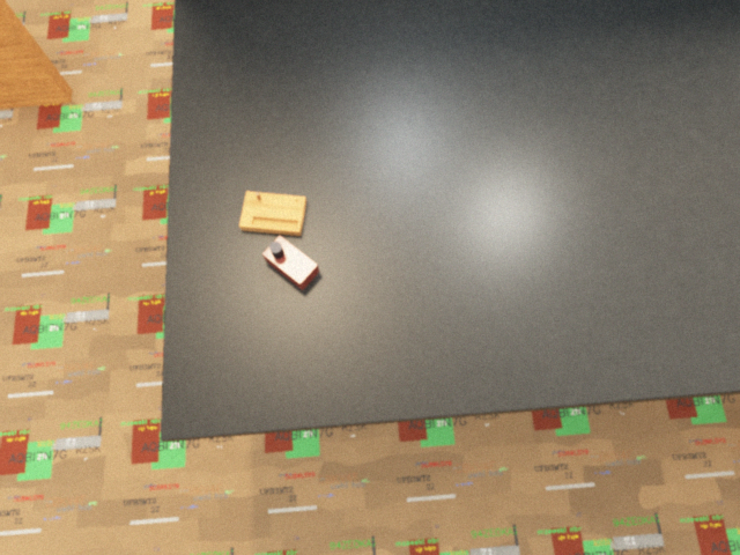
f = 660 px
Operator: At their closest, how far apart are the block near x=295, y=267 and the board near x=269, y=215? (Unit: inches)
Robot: Around 0.7 inches.
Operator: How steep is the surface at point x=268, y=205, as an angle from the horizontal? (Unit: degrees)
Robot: Around 0 deg.
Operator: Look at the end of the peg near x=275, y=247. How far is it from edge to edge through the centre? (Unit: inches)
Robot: Around 0.9 inches.
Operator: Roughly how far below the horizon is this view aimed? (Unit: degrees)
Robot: Around 70 deg.
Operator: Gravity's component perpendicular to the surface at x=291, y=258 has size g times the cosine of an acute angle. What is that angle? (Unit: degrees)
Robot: Around 0 deg.
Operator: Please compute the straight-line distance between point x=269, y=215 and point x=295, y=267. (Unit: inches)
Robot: Around 4.9 inches.
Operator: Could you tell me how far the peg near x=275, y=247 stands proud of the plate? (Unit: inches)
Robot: Around 1.2 inches.
